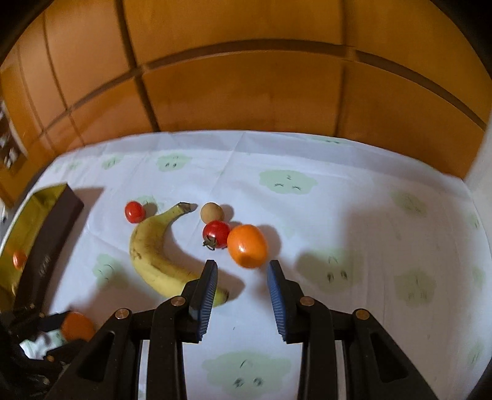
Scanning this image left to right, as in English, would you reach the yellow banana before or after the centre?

before

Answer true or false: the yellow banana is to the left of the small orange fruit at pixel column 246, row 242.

true

